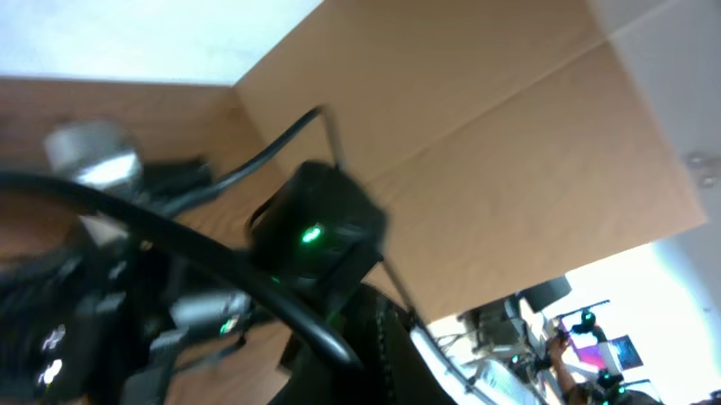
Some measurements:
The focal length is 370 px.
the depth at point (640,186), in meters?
0.705 m.
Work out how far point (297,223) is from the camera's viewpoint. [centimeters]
19.7 cm.
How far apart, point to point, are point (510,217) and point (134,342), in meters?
0.780 m.
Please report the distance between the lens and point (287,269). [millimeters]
210 mm.
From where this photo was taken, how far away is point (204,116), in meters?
0.845 m.
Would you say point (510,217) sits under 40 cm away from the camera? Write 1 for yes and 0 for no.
0
